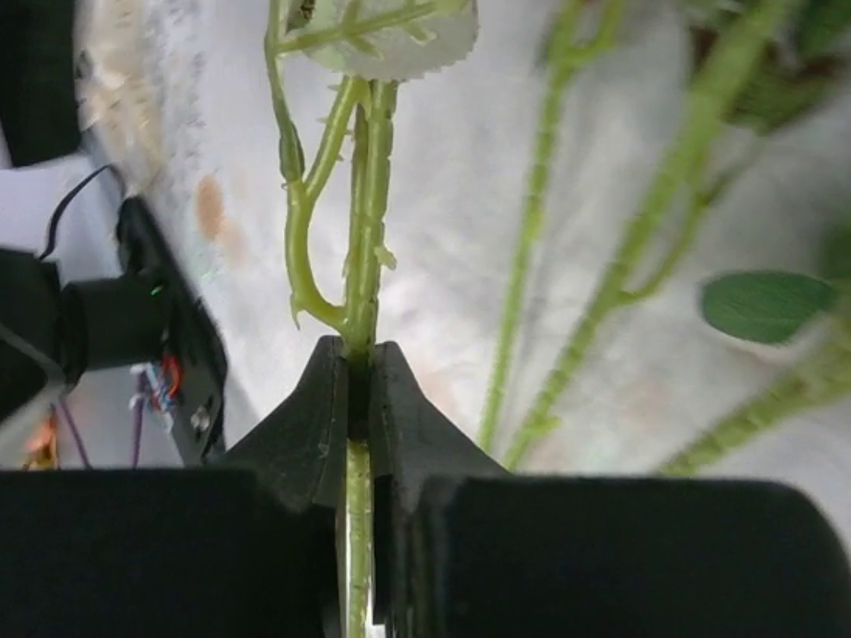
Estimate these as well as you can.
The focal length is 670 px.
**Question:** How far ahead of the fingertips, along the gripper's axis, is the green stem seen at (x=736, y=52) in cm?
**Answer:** 5.7cm

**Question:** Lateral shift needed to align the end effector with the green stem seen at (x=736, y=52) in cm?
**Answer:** right 8.7cm

